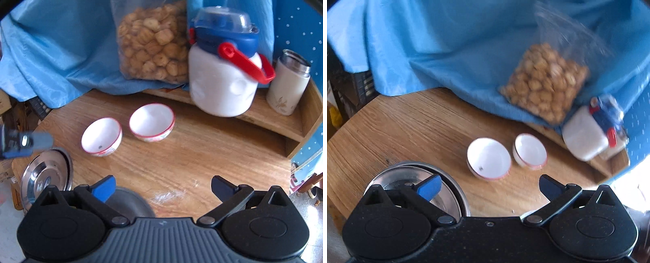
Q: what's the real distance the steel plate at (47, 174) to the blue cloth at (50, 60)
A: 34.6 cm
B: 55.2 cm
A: A: 34.6 cm
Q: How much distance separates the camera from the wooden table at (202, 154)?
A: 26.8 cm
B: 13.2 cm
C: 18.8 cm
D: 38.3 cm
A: A: 26.8 cm
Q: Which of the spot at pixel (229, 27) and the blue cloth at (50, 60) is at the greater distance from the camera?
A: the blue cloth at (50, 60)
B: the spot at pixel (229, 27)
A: A: the blue cloth at (50, 60)
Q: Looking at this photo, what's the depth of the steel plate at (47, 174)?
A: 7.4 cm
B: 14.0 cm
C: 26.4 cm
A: C: 26.4 cm
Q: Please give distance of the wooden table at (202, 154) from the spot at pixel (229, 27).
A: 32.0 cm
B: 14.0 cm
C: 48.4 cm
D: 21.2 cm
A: D: 21.2 cm
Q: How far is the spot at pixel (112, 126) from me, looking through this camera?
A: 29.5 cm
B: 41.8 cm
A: A: 29.5 cm
